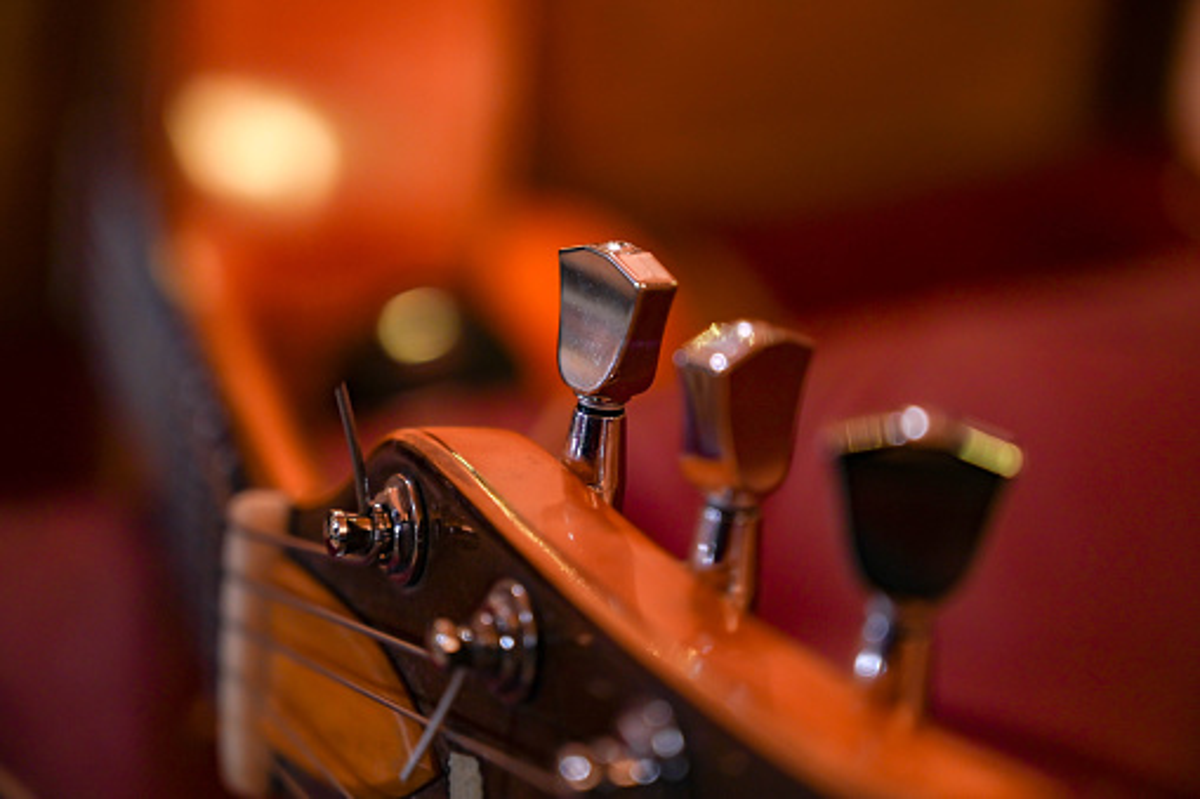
[INFO] real distance the spot at <399, 599> to the metal tuning peg located at <913, 531>: 57 mm
[INFO] depth reading for the metal tuning peg located at <913, 531>: 168 mm
[INFO] Euclidean distance the spot at <404, 481> to the spot at <717, 434>: 34 mm
[INFO] the spot at <717, 434> distance from viewpoint: 177 mm
[INFO] the spot at <774, 342> distance to camera: 176 mm
